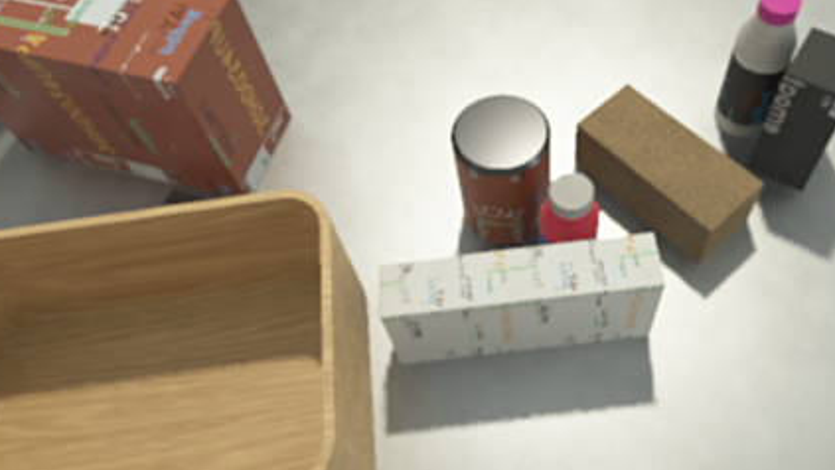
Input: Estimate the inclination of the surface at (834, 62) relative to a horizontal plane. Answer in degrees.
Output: 0 deg
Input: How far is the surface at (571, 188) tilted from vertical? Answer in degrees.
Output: 90 deg
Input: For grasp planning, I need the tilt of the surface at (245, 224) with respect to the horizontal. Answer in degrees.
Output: 90 deg
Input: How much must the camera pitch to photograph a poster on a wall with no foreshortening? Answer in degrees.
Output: 60 deg
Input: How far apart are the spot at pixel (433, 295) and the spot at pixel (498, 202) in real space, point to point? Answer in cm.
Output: 10 cm
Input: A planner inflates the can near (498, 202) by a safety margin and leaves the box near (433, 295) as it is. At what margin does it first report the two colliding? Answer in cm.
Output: 5 cm
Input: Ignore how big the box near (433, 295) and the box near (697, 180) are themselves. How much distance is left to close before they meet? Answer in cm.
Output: 5 cm
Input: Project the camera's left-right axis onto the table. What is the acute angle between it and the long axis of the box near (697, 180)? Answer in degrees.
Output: 51 deg
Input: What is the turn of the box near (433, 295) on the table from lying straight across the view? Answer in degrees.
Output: 3 deg
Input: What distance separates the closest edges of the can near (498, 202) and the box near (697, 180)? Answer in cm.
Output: 4 cm
